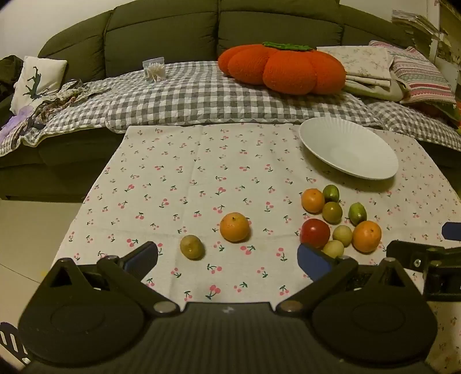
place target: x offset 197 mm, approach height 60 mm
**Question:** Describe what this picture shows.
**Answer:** A black gripper reaches over a table with a patterned cloth, some small round fruits and a white bowl, with a dark green sofa behind it.

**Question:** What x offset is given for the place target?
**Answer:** 197 mm

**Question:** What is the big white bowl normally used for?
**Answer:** It is normally used for holding or serving food.

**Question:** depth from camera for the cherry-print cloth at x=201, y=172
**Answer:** 35.8cm

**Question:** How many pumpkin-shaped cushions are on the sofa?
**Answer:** One

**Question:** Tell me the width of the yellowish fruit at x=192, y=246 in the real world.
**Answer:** 2.7cm

